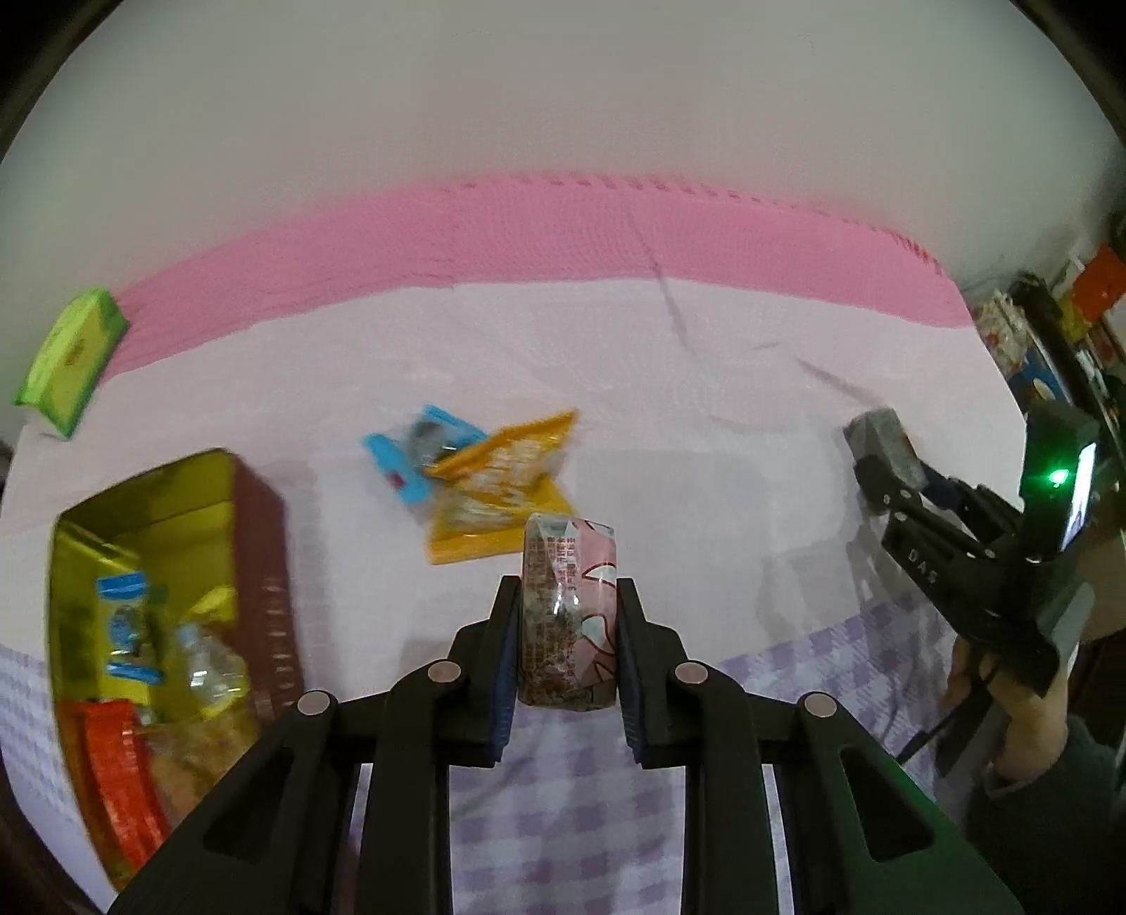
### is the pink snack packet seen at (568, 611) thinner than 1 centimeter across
No

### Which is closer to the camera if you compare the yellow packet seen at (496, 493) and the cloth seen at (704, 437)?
The yellow packet, by the look of it.

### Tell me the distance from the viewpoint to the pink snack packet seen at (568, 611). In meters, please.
Somewhere near 0.103 meters.

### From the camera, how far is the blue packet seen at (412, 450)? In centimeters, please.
It's about 19.5 centimeters away.

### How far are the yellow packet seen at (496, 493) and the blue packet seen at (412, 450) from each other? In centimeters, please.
Estimated: 4.7 centimeters.

